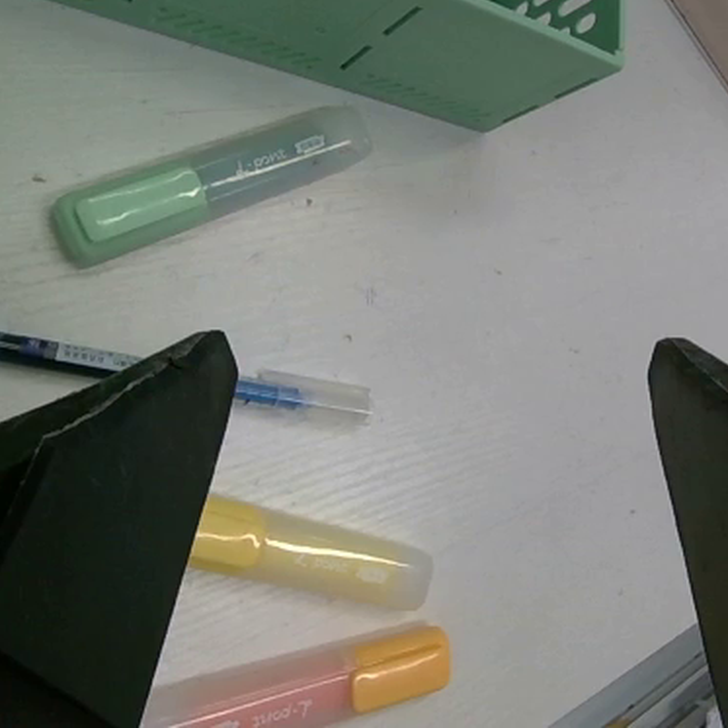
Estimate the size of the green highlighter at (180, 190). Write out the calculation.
True size ≈ 11.8 cm
Edge pixels: (58, 237), (361, 122)
Apparent size = sqrt((361 - 58)^2 + (237 - 122)^2) = 324 px
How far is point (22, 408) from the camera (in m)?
0.239
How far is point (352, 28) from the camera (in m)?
0.269
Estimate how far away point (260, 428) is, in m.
0.281
